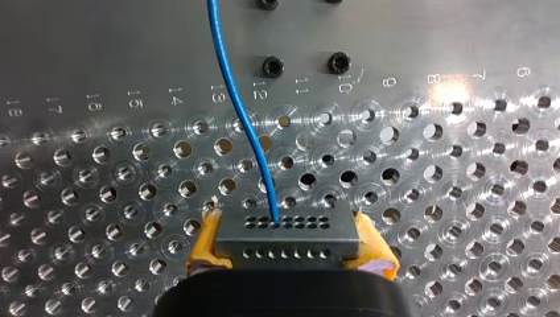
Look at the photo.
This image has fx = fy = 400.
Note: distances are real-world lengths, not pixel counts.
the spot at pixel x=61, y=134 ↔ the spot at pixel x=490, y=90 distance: 205 mm
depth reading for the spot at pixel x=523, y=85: 183 mm
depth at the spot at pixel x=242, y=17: 182 mm
